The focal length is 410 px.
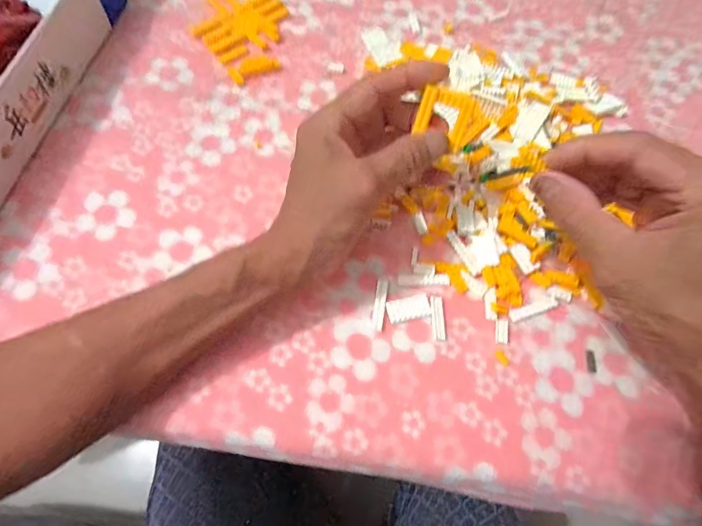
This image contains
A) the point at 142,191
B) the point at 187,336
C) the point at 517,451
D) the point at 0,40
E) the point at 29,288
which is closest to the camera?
the point at 187,336

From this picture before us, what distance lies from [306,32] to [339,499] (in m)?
0.524

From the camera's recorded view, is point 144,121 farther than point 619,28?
No

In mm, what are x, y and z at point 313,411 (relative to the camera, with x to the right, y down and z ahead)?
(-25, 99, 270)

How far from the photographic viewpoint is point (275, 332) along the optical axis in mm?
292

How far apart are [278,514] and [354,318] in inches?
12.04

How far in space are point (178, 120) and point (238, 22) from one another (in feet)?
0.445

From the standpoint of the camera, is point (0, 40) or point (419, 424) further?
point (0, 40)

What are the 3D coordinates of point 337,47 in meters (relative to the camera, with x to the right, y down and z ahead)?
(-0.014, -0.220, 0.415)

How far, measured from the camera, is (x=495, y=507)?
1.480 feet

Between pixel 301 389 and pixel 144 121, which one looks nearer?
pixel 301 389

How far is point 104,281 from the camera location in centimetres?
30.0

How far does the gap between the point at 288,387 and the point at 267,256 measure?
0.098 m

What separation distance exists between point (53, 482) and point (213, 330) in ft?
2.920

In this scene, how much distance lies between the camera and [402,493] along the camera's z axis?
1.642ft

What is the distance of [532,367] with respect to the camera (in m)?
0.292

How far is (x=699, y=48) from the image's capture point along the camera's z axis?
0.441 meters

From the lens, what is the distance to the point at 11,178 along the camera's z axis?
1.080 feet

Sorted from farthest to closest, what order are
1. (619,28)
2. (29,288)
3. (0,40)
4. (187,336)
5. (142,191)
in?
1. (619,28)
2. (0,40)
3. (142,191)
4. (29,288)
5. (187,336)

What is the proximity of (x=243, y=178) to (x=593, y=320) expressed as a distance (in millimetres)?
302

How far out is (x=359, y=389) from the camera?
0.277m

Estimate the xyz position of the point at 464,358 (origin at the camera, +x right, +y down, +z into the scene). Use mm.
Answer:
(82, 69, 292)

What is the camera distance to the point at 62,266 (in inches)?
11.89
